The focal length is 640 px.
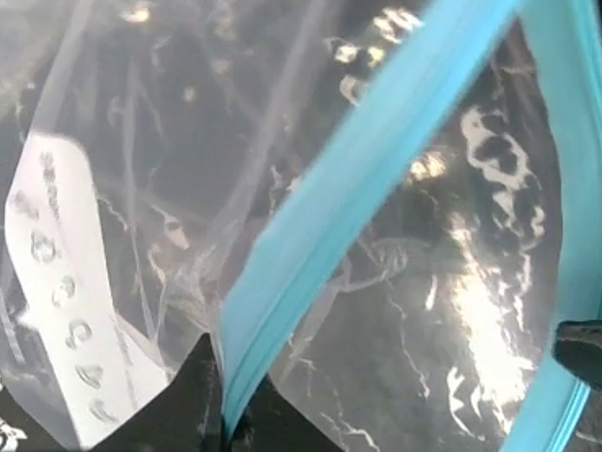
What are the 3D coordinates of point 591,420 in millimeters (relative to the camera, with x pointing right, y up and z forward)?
(142, -96, 320)

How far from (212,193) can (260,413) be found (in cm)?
22.5

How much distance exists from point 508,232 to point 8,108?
0.256 m

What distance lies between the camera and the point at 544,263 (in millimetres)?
316

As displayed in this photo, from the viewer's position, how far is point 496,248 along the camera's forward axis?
0.316 meters

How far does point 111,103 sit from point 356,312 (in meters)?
0.160

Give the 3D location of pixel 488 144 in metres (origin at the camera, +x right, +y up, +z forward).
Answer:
(0.087, 0.038, 0.312)

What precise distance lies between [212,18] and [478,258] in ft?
0.566

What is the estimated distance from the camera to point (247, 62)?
308 millimetres

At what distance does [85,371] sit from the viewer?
320 mm

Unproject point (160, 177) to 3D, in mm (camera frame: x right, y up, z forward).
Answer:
(-70, 24, 314)

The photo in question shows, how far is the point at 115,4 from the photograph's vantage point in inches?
12.17

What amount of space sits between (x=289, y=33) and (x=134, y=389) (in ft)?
0.628

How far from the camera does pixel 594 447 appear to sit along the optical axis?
32.1cm

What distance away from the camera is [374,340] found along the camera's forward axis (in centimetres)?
32.2

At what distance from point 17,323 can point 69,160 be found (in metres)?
0.095

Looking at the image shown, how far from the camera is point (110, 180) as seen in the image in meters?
0.313

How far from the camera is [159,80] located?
1.026 feet
